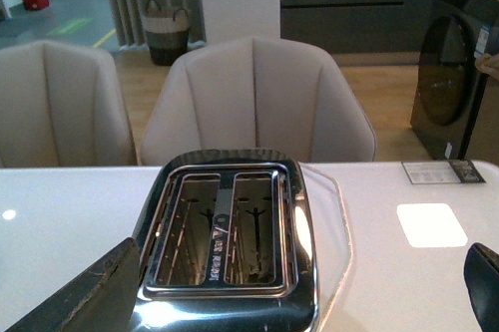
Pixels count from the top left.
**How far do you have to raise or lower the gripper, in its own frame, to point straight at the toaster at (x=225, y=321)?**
down: 15.3 cm

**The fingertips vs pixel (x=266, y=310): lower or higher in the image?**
higher

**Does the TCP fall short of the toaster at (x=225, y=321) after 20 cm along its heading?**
no

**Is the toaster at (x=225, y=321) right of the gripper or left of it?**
left

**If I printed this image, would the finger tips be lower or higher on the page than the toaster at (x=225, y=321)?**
higher

